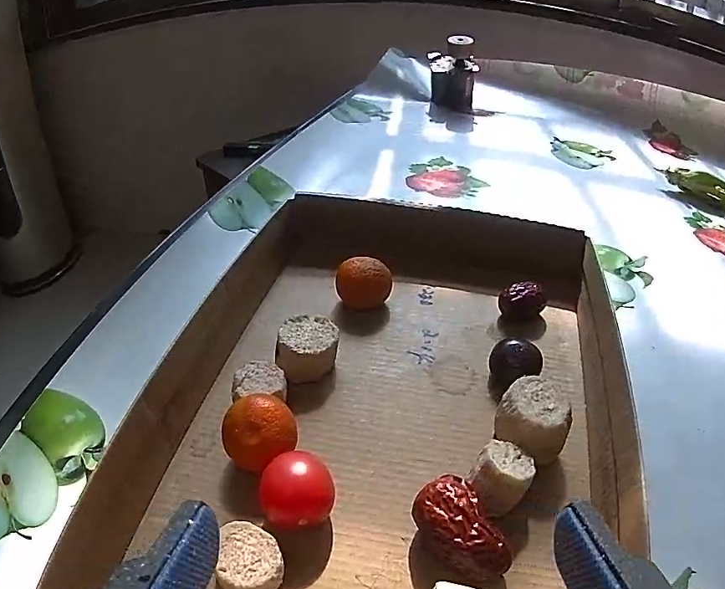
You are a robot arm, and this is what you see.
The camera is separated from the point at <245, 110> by 1.45 metres.
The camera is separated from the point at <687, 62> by 1.02 metres.
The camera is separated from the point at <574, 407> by 0.24 metres.
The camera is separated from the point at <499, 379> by 0.24 metres.
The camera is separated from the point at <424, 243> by 0.33 metres.
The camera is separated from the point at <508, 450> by 0.19 metres.
